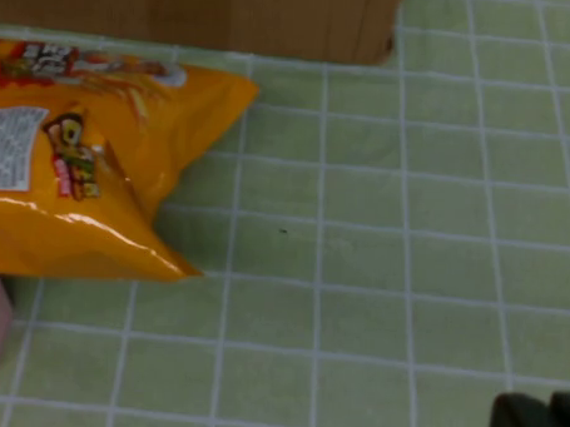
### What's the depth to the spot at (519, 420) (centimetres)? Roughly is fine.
11 centimetres

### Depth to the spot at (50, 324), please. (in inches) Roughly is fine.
15 inches

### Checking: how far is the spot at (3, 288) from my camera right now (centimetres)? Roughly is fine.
35 centimetres

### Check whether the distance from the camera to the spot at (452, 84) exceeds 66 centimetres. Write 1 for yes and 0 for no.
0

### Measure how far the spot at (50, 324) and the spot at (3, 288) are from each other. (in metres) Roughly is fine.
0.03 metres

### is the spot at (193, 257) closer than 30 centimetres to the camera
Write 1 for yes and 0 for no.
0

